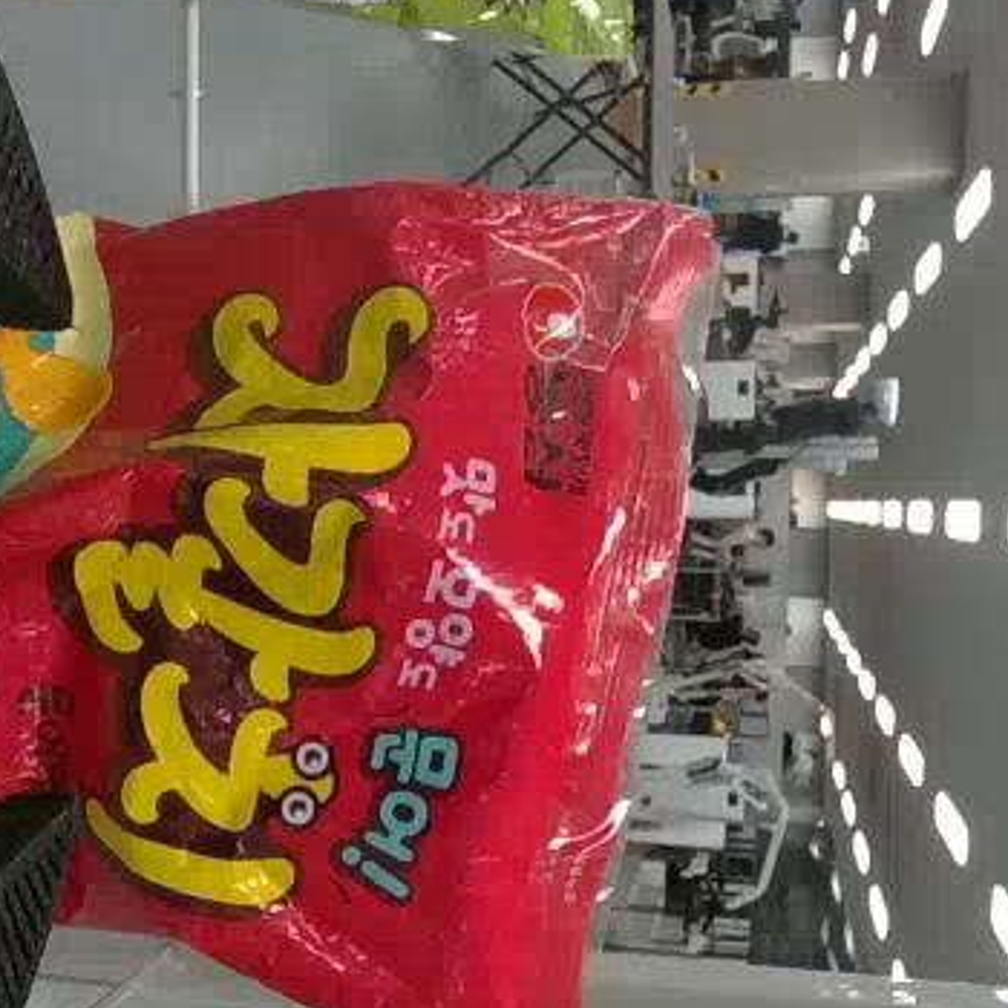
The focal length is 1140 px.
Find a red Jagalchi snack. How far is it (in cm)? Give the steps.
Pixel: (321, 617)
Endpoints: (226, 960), (379, 189)
Apparent size = sqrt((379 - 226)^2 + (960 - 189)^2) = 786 px
True size: about 14.7 cm
Distance from the camera = focal length * true size / apparent size = 1140 * 14.7 / 786 = 21.3 cm
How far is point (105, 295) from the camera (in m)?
0.228
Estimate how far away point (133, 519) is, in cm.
19.2
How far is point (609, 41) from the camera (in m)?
0.278
